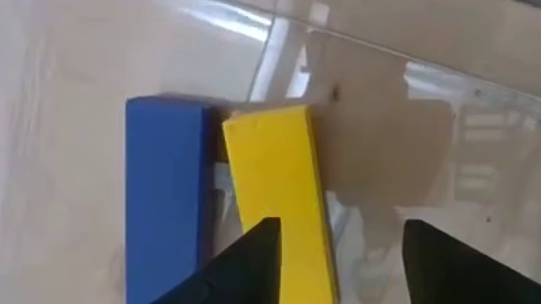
Q: Please tell me the depth of point (76,213) as seen from the camera. In centimetres, please. Leave out the unit.
A: 16.0
Q: For the log: distance between point (247,292) and point (76,213)? In centimetres, please. Leave out the unit.
A: 11.2
Q: From point (391,247), how far is point (103,204)? In centimetres, please. Leave out the unit.
A: 10.0
